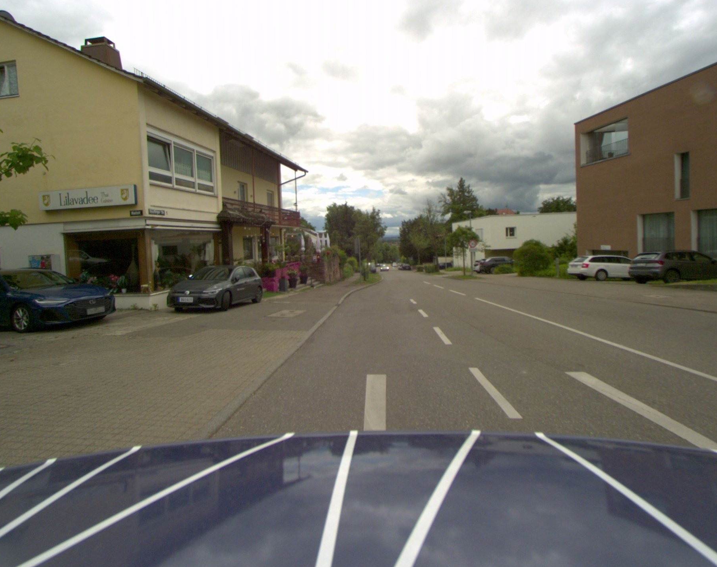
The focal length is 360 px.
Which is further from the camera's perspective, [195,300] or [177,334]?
[195,300]

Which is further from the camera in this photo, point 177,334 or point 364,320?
point 364,320

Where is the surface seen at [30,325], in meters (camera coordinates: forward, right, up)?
(8.01, -7.24, -0.90)

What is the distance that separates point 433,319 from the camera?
9827mm

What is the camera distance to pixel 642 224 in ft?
73.9

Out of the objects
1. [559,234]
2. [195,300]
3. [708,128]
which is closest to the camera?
[195,300]

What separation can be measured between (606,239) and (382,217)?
1652 centimetres

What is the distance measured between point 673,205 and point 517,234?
2975 centimetres

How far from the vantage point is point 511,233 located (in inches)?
2398

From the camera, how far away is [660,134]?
2044cm

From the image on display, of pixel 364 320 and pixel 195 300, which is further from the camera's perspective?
pixel 195 300

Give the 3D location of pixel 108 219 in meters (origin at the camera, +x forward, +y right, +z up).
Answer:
(11.12, -7.85, 2.03)

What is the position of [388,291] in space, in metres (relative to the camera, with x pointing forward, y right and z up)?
(19.68, 1.59, -0.39)

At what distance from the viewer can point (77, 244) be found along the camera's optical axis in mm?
11835

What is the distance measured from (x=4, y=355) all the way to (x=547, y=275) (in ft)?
96.9

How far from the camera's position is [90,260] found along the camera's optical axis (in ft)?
48.3

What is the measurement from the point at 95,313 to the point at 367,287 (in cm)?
1626

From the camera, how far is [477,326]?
335 inches

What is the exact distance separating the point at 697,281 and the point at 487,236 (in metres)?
36.4

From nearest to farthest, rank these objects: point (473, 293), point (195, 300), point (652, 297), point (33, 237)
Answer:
point (195, 300), point (33, 237), point (652, 297), point (473, 293)

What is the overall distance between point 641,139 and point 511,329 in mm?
21791

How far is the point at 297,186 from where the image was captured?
24728mm

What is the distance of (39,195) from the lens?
1141 centimetres
